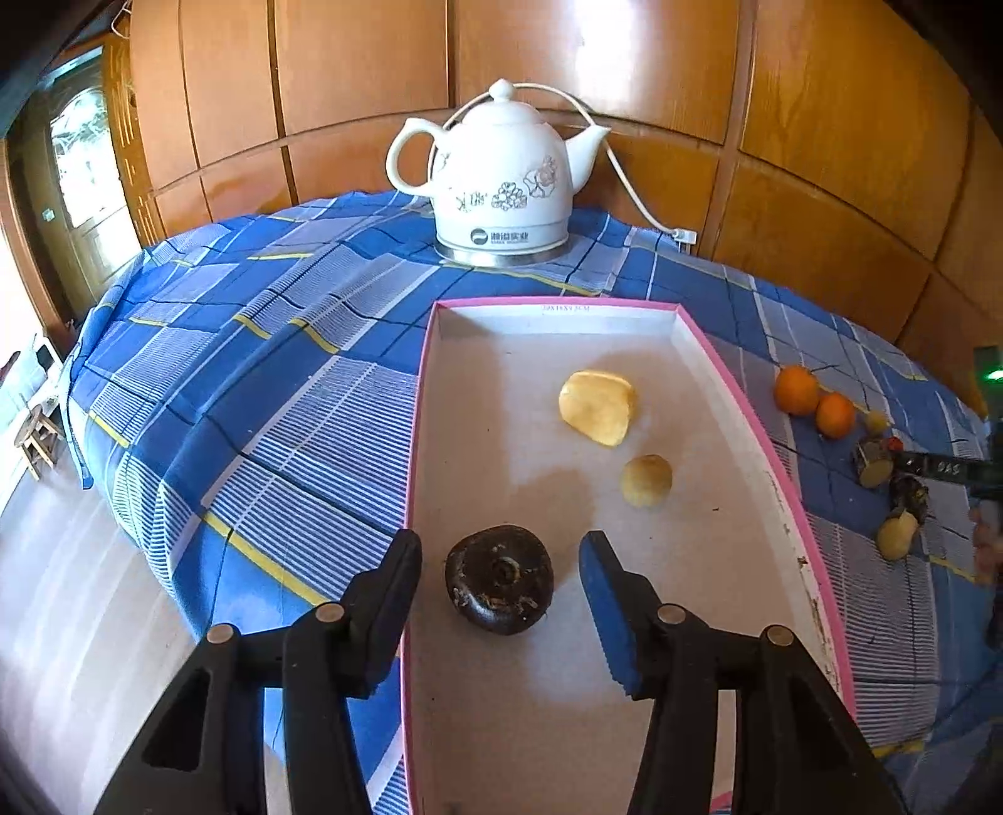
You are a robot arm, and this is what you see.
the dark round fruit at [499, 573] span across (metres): 0.041
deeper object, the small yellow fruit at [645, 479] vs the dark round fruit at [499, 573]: small yellow fruit
